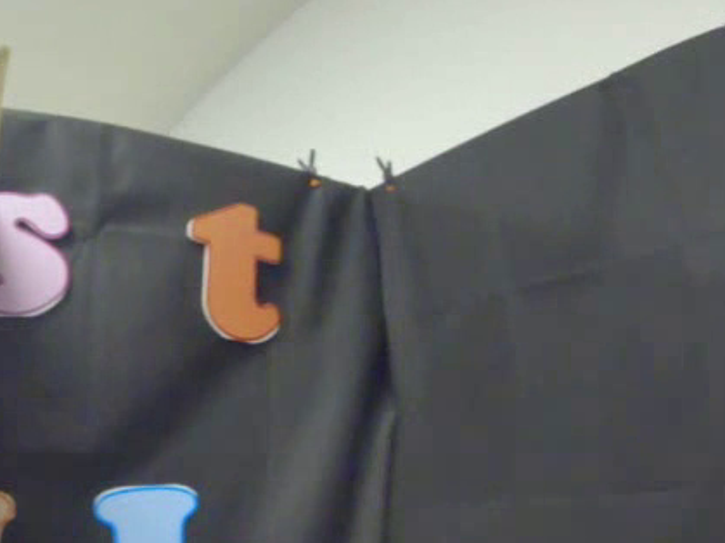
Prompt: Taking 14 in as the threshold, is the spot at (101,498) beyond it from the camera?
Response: yes

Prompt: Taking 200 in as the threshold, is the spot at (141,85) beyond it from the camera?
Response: no

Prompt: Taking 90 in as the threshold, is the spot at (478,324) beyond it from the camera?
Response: no

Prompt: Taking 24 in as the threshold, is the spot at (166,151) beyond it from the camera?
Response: yes

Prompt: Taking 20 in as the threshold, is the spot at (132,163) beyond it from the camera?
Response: yes

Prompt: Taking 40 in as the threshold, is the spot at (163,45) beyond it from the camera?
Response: yes

